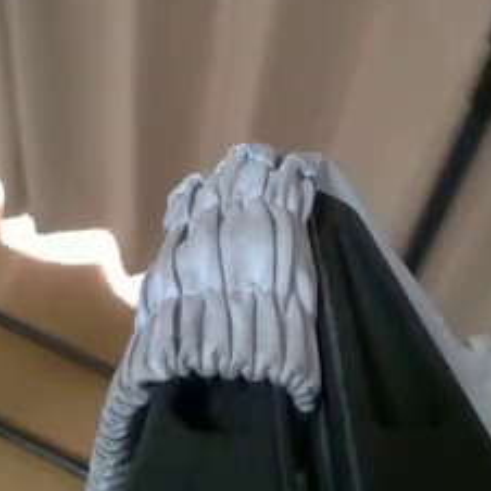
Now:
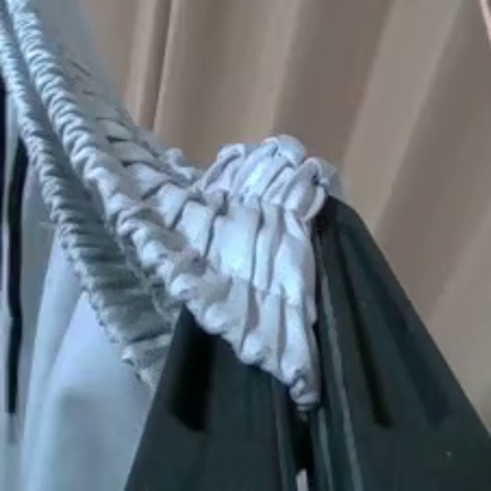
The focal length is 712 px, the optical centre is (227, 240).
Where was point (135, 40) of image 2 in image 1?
out of view
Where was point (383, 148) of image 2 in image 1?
out of view
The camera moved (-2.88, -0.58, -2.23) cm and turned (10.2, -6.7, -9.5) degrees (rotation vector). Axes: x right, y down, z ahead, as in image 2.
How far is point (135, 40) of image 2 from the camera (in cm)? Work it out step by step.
In image 1: out of view, so can't triangulate
Depth by eye ≈ 96.7 cm
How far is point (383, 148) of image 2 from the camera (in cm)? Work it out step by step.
In image 1: out of view, so can't triangulate
Depth by eye ≈ 85.4 cm
